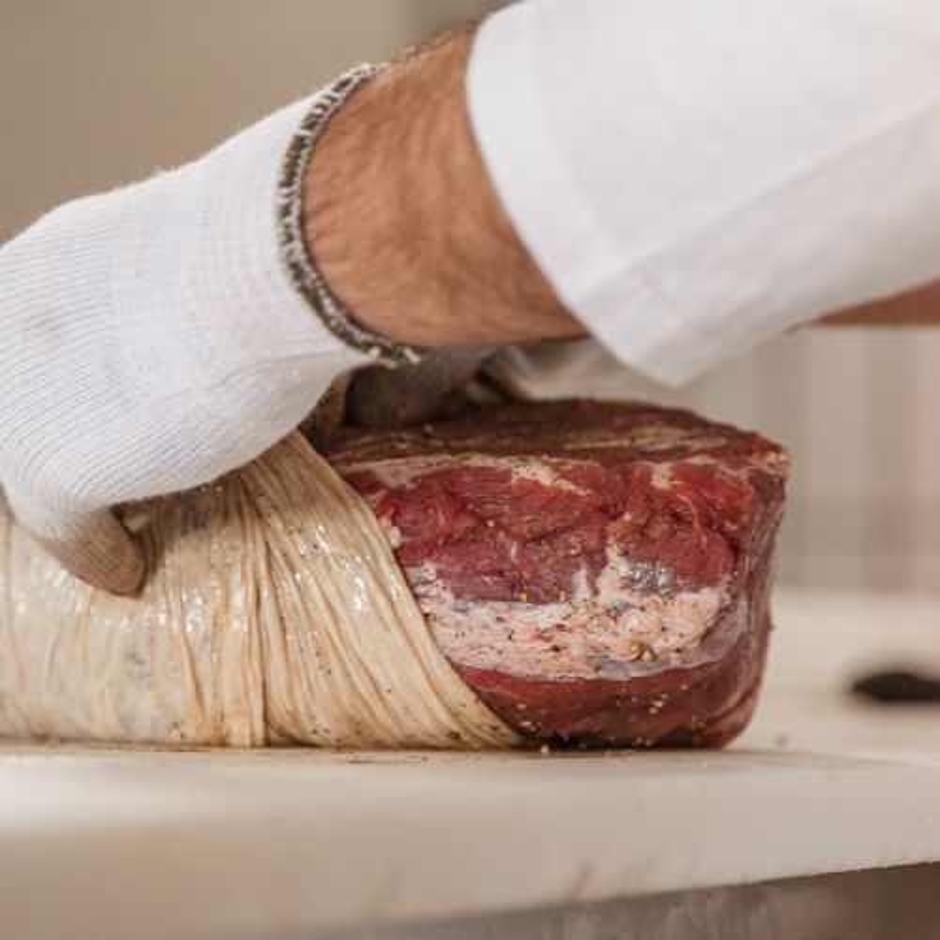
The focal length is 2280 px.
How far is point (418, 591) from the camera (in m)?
0.750
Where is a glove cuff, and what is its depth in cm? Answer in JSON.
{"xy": [297, 243], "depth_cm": 60.1}
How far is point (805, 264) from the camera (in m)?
0.555
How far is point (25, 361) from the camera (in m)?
0.695
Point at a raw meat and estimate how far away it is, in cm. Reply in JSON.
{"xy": [587, 563], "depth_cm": 72.9}
